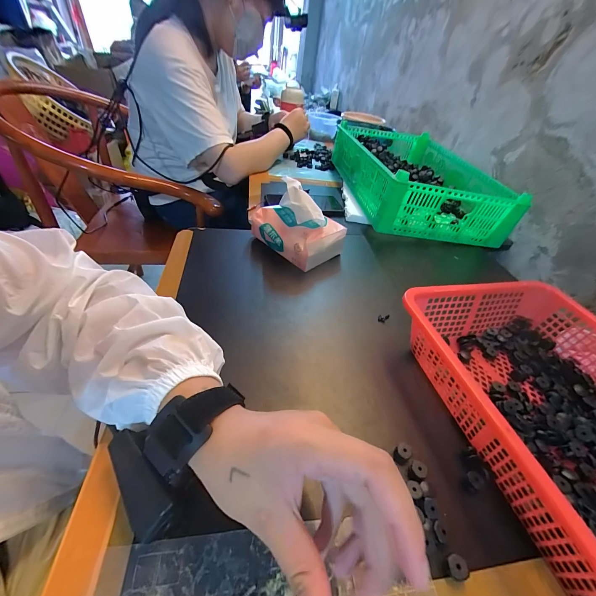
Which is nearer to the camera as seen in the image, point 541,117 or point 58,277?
point 58,277

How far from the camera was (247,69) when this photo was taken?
4.185 feet

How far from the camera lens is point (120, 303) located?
0.250 m

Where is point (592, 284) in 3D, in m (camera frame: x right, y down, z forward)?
(0.517, -0.024, 0.486)

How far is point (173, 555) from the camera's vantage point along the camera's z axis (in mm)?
184

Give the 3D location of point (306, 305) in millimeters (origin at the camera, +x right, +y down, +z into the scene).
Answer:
(11, 11, 382)

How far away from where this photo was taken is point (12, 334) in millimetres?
223

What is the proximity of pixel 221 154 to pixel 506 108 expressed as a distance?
676 millimetres

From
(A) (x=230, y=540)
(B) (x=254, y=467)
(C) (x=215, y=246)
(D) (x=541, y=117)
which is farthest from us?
(D) (x=541, y=117)

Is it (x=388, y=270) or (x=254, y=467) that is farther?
(x=388, y=270)

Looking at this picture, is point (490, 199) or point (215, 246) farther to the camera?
point (490, 199)

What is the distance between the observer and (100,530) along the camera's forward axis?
0.187m

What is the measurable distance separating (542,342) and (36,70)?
2.227 m

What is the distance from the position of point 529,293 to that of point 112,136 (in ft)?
7.389

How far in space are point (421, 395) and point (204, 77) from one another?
785mm

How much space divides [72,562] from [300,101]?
4.110ft

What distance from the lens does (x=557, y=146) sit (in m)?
0.547

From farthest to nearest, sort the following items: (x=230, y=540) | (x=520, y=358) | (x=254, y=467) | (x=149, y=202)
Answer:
(x=149, y=202), (x=520, y=358), (x=230, y=540), (x=254, y=467)

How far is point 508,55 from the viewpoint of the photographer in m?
0.649

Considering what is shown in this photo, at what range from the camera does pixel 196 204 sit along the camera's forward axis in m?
0.780

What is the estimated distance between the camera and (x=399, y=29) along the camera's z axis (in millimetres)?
1119

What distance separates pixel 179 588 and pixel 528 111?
36.58 inches

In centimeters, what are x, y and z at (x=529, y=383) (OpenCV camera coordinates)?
(26.8, 9.8, 32.0)
